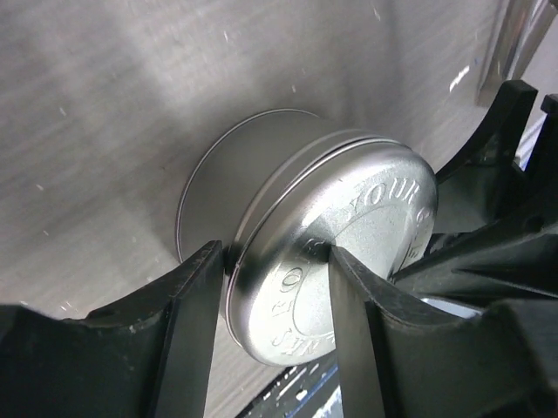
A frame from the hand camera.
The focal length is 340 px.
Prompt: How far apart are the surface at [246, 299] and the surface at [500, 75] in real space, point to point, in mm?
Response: Close to 338 millimeters.

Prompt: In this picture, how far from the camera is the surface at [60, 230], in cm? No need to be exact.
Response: The depth is 15 centimeters.

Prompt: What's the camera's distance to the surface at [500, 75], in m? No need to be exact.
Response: Close to 0.33 meters.

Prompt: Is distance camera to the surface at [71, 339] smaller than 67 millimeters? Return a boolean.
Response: true

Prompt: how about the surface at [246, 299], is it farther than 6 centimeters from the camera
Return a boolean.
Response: true

